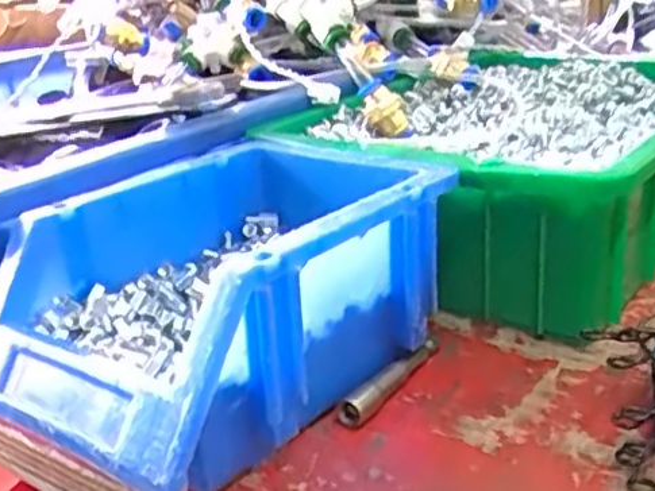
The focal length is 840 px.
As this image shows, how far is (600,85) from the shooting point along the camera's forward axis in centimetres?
46.6

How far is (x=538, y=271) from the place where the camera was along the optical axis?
352 mm

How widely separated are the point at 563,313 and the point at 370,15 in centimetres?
25.1

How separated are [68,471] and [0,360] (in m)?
0.042

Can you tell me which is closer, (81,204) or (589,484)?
(589,484)

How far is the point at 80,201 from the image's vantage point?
11.93 inches

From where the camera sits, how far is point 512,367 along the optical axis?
319 millimetres

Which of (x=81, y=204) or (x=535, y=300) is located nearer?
(x=81, y=204)

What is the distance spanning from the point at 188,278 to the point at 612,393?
0.161 meters

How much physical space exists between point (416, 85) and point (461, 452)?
257mm

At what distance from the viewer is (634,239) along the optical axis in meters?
0.342

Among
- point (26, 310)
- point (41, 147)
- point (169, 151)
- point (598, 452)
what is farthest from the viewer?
point (41, 147)

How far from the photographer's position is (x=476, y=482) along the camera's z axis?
25.6 centimetres

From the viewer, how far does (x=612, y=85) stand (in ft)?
1.536

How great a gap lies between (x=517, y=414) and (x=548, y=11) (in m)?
0.405

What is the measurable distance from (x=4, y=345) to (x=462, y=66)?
0.284 m

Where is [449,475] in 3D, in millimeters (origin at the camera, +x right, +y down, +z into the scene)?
(37, 71, 258)

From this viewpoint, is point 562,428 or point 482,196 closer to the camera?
point 562,428

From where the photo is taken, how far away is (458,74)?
0.456m

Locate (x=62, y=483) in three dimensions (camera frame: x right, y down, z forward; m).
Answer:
(-0.088, 0.079, 0.282)

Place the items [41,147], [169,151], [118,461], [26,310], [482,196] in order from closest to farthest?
[118,461] → [26,310] → [482,196] → [169,151] → [41,147]

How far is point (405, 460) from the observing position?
0.875 ft

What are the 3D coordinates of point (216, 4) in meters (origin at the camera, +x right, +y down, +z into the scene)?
(-0.067, -0.145, 0.508)
